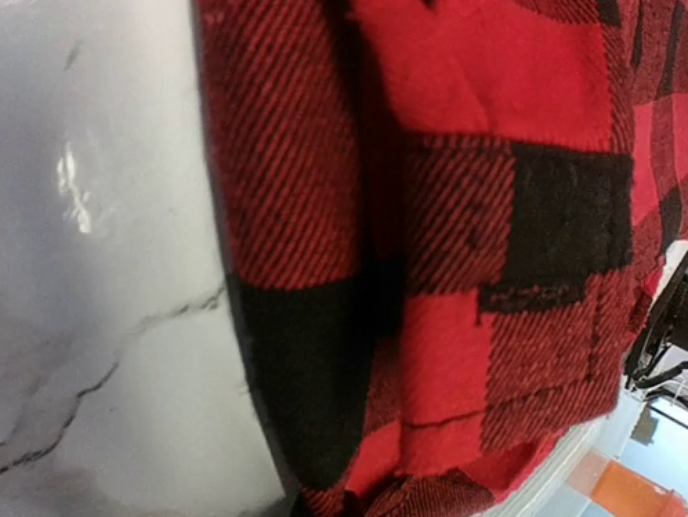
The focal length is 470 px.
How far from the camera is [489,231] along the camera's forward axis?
4.8cm

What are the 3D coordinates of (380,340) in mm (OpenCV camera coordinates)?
(5, 12, 67)

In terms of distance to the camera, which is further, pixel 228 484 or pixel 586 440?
pixel 586 440

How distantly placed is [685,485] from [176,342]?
3.104 metres

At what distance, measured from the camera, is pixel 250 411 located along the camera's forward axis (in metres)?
0.072

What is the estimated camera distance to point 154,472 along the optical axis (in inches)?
2.49

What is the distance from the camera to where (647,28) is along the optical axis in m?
0.109

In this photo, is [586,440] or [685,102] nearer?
[685,102]

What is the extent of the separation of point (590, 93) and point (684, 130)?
17.7 centimetres

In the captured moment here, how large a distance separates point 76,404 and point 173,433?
17 mm

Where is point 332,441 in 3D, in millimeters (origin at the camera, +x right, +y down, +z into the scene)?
(-2, 29, 69)

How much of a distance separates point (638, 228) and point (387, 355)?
0.373 feet

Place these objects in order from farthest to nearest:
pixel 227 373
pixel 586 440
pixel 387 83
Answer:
pixel 586 440, pixel 227 373, pixel 387 83

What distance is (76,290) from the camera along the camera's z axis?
48 millimetres

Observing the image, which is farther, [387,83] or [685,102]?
[685,102]

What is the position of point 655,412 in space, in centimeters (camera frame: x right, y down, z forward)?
(183.3, 88.3, 221.3)

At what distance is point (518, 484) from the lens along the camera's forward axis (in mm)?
119

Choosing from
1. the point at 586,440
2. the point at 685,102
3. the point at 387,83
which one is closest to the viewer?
the point at 387,83

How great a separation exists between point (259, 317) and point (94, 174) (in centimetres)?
2.8

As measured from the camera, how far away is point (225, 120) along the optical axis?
50mm

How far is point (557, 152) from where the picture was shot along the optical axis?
1.96 inches

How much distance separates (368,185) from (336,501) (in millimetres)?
57

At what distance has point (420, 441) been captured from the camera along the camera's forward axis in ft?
0.175
